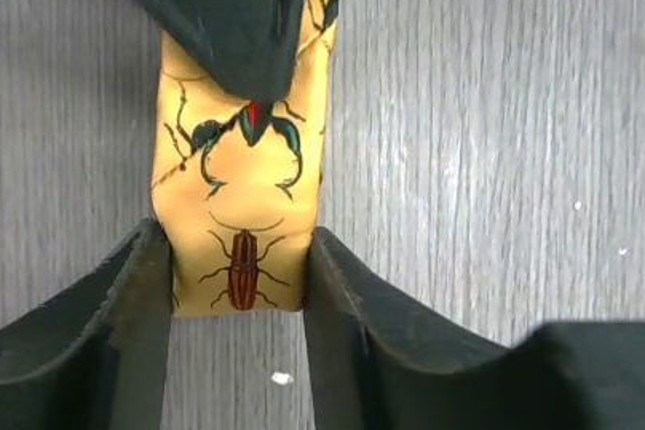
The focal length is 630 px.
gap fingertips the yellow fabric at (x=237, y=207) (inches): 0.8
